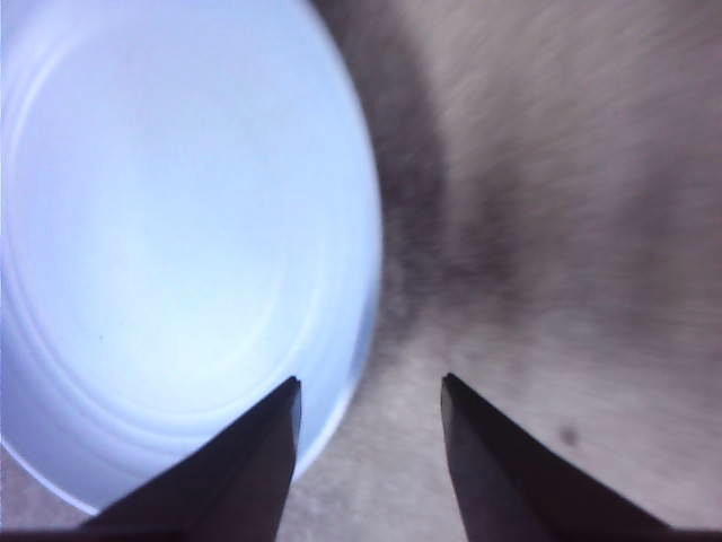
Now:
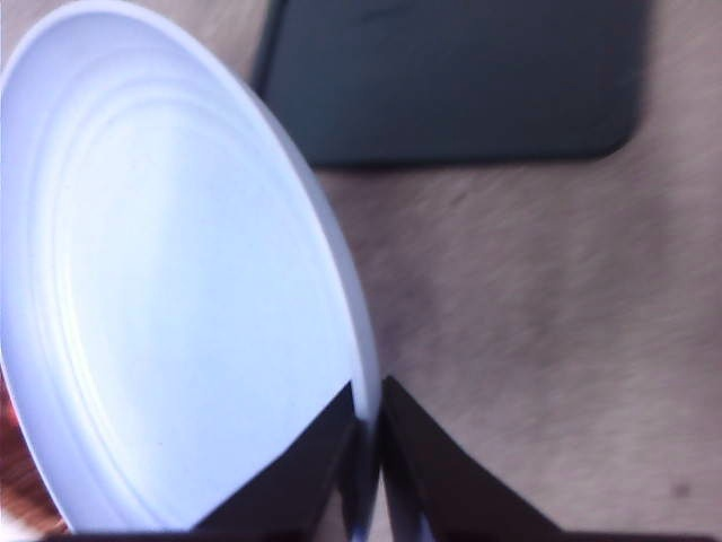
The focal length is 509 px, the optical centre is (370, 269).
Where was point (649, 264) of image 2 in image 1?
[554, 87]
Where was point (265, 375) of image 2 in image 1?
out of view
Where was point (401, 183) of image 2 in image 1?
out of view
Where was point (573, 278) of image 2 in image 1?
[434, 116]
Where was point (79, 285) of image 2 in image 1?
out of view
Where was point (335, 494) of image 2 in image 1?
on the gripper
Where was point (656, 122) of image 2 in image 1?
out of view
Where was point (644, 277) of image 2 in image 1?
[545, 110]
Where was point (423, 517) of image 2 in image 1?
on the gripper
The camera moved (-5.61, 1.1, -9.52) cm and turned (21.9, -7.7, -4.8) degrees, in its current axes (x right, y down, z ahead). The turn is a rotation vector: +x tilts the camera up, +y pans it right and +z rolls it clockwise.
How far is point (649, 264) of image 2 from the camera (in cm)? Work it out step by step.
In image 1: (554, 87)
Lens distortion: small
Without the rotation = (554, 87) rotated by (-21.9, 7.7, 4.8) degrees = (630, 303)
Shift in y = 303 − 264 = 39 px
Pixels from centre = 303 − 269 = 34 px
Depth = (focal length × move down − pixels from centre × move ahead) / shift = (509 × 1.1 − 34 × (-9.52)) / 39 = (559.9 − (-323.68)) / 39 = 883.58 / 39 = 22.7 cm
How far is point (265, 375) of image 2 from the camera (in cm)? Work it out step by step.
In image 1: out of view, so can't triangulate
Depth by eye ≈ 15.4 cm
